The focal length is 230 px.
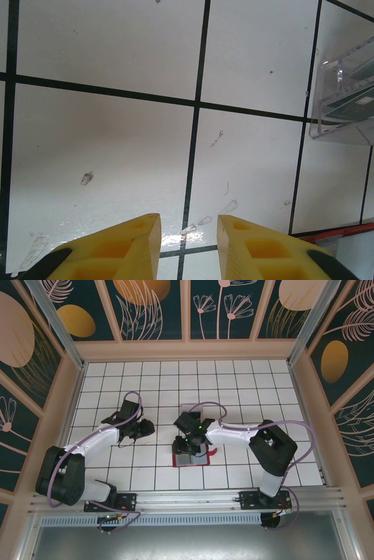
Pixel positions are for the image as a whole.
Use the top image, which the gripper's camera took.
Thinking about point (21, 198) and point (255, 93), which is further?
point (255, 93)

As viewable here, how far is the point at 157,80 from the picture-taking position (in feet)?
0.452

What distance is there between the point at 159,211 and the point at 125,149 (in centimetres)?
4.5

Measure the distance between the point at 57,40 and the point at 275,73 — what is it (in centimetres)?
14.3

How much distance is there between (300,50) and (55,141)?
184mm

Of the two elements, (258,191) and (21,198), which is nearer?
(21,198)

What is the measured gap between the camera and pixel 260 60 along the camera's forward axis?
0.167m

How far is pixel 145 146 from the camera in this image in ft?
0.456

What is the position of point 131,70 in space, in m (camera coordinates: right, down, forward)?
(-0.031, -0.041, 0.131)

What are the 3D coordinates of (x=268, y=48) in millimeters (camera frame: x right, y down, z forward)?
(60, -68, 168)

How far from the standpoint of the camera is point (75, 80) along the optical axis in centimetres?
12.1

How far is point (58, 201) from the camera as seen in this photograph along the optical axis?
0.123m

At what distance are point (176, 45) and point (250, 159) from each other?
96 millimetres

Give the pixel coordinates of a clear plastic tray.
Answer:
[344,96]

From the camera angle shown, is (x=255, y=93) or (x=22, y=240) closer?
(x=22, y=240)

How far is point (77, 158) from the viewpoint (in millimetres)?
125

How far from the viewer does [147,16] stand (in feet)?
0.433

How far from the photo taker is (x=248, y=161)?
171 millimetres
